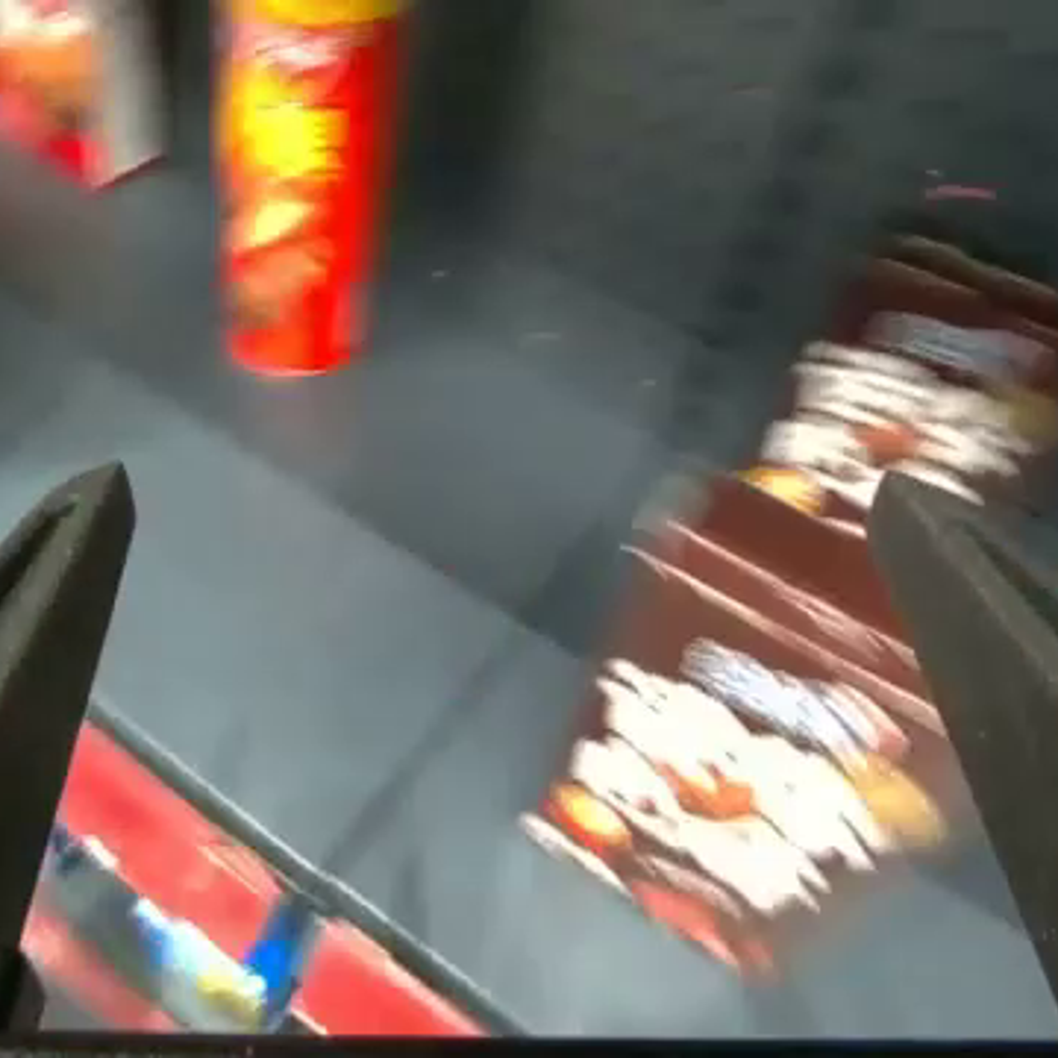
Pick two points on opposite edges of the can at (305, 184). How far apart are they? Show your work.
Real span ≈ 6.6 cm
Edges: (225, 178), (377, 191)
Apparent span = √((377 − 225)² + (191 − 178)²) = 153 px
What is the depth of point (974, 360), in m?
0.338
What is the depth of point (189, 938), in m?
0.319
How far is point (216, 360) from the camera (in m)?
0.477
